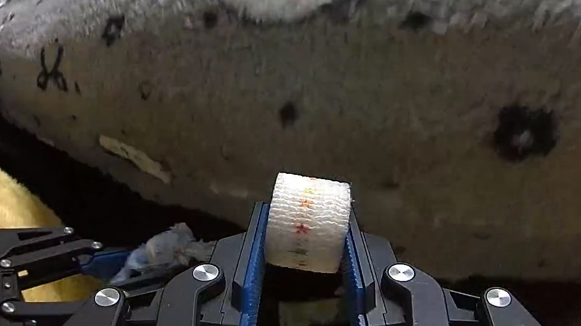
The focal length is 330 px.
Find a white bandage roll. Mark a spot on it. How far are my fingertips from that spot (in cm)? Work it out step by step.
Where the fingertips would meet: pixel (301, 222), depth ≈ 12.9 cm
White bandage roll: pixel (310, 210), depth ≈ 10.3 cm
Ahead = object depth − fingertip depth = 10.3 − 12.9 = -2.6 cm
Right of the fingertips ≈ 0.3 cm
Down from the fingertips ≈ -1.1 cm
Distance = √(ahead² + right² + down²) = √((-2.6)² + 0.3² + (-1.1)²) = 2.8 cm
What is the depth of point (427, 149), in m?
0.127
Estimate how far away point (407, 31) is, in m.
0.116
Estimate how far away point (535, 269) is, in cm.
16.0
